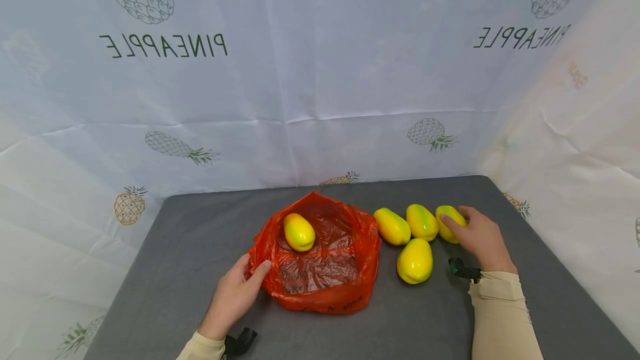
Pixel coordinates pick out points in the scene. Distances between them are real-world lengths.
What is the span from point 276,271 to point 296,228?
0.12 metres

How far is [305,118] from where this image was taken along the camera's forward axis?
19.61 inches

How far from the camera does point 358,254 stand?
0.53m

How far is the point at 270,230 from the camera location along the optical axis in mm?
508

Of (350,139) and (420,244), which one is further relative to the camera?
(350,139)

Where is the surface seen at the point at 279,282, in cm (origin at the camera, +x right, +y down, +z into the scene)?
(-9.0, 25.0, 50.4)

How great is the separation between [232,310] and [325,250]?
251mm

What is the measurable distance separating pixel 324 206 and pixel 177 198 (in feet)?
1.47

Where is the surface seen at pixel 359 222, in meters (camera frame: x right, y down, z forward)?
(0.093, 0.112, 0.542)

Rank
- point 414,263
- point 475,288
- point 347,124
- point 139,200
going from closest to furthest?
1. point 475,288
2. point 414,263
3. point 347,124
4. point 139,200

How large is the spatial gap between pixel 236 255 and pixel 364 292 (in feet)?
1.04

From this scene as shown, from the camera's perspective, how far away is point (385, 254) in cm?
54.4

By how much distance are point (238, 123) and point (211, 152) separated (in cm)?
12.7

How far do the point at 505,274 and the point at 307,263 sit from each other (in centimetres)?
37.3

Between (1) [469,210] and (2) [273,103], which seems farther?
(1) [469,210]

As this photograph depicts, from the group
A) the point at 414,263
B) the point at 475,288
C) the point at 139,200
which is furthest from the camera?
the point at 139,200

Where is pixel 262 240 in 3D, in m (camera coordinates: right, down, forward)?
(-0.124, 0.145, 0.493)

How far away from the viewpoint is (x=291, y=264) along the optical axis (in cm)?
54.2

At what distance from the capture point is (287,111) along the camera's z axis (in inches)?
18.61

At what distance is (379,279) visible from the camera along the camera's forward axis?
1.658 ft

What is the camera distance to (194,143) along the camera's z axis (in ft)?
1.75

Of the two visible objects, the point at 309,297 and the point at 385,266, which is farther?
the point at 385,266

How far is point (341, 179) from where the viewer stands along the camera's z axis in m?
0.70
